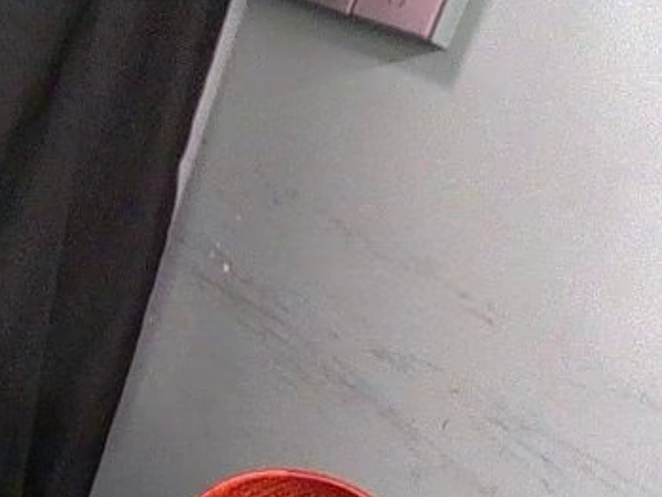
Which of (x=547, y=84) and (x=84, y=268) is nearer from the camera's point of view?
(x=547, y=84)

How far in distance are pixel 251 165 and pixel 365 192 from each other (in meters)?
0.149

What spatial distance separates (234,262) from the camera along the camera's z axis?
844mm

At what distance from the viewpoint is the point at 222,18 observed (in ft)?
2.743

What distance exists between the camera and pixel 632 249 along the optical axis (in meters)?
0.619

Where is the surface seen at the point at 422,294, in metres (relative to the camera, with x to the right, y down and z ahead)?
(0.084, 0.045, 0.717)

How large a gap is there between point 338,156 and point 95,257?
1.033 feet

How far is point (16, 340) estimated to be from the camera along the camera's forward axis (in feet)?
2.867

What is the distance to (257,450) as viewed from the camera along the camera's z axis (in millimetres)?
822

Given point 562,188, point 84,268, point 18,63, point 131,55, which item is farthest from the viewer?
point 84,268

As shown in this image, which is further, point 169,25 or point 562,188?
point 169,25

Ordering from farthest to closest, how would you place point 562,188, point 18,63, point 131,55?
point 131,55 > point 18,63 > point 562,188

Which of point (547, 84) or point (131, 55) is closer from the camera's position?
point (547, 84)

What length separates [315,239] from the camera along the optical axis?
2.571 feet

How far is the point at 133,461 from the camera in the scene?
0.933m

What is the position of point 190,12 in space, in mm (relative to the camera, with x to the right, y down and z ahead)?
(-151, -251, 806)

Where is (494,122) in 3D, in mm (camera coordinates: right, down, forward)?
(140, -108, 684)

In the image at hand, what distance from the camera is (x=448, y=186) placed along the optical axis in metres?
0.706

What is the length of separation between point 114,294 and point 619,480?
1.853 feet

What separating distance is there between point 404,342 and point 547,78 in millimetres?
262

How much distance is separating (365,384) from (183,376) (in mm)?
253

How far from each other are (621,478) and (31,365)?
0.665 m

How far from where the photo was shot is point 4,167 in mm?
777
